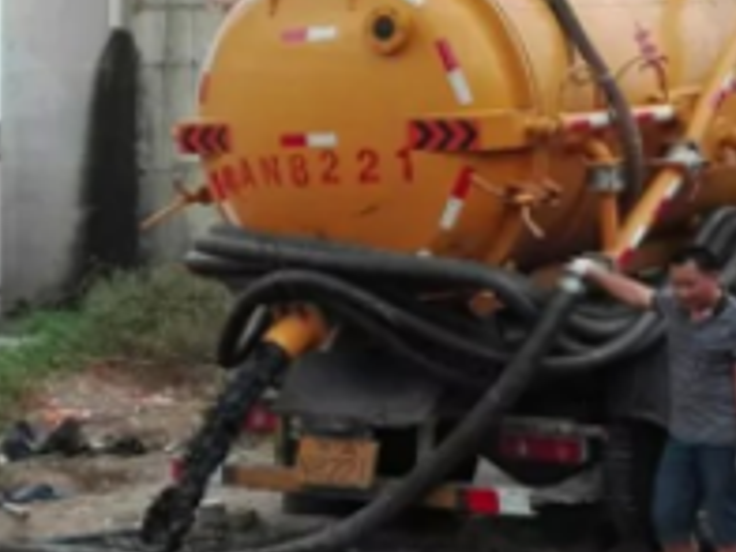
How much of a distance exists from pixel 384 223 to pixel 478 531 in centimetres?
167

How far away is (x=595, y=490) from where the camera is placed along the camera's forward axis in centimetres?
821

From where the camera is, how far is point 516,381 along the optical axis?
773 cm

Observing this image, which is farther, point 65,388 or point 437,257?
point 65,388

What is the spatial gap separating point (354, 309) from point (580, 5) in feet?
5.66

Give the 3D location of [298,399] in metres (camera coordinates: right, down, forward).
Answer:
(-0.30, 0.54, 8.28)

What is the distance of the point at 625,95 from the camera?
8246 millimetres

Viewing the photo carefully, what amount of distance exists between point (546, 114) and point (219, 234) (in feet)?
5.11

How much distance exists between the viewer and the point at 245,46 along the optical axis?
8.24 metres

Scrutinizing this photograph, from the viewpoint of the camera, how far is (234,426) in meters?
7.64

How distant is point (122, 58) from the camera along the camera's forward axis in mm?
19400

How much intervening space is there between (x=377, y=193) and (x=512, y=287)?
0.70 m

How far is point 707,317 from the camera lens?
7514 mm

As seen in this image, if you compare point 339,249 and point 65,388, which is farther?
point 65,388

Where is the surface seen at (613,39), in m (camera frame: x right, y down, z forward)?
(1.10, -1.06, 8.36)

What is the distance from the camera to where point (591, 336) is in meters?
8.10

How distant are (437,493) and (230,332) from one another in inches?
45.4

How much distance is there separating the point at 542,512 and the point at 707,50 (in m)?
2.39

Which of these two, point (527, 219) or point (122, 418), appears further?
point (122, 418)

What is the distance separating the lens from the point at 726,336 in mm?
7443

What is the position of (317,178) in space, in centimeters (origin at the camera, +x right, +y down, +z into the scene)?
(-21, -42, 804)
